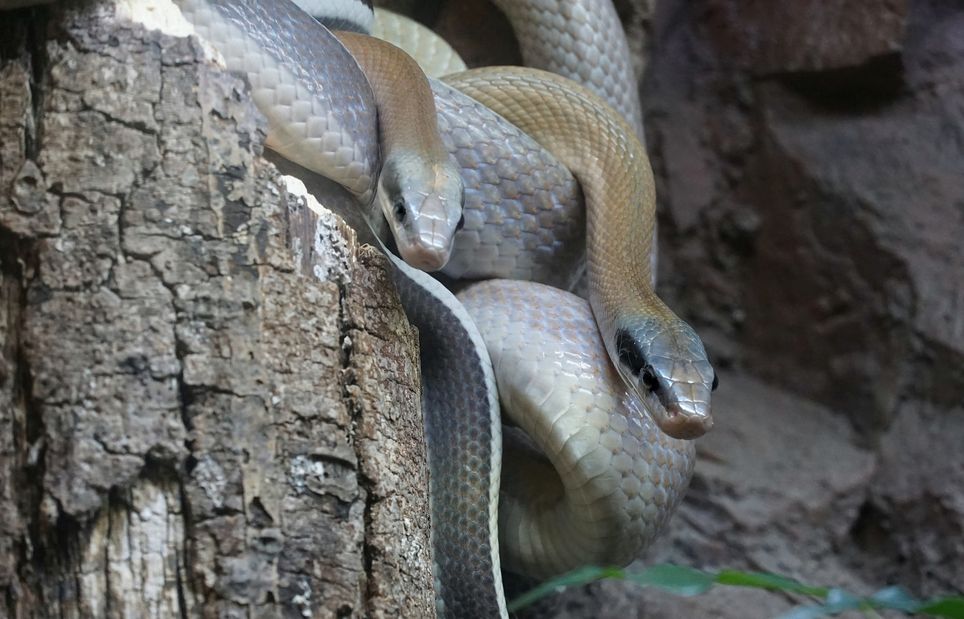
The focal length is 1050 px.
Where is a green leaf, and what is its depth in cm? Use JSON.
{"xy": [563, 583], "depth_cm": 26.0}
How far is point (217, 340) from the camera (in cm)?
29.0
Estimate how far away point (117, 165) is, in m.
0.293
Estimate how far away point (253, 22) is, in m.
0.335
